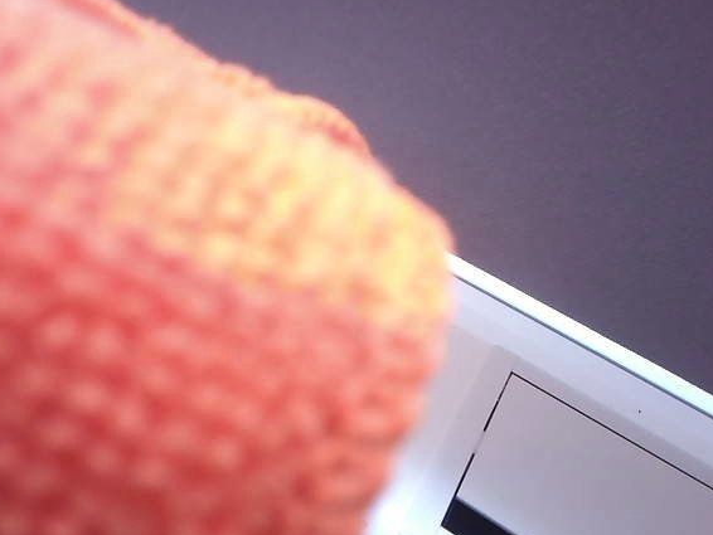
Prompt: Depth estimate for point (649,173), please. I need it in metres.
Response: 0.234 m

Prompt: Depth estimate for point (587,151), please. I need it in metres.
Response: 0.242 m

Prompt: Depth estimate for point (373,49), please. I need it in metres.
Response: 0.266 m

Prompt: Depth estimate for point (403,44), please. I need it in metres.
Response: 0.258 m

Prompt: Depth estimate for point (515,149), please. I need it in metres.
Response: 0.258 m

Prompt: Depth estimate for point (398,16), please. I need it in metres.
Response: 0.252 m

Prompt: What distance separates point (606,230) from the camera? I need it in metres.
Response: 0.258 m

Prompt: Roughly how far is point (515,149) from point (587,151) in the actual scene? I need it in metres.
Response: 0.031 m

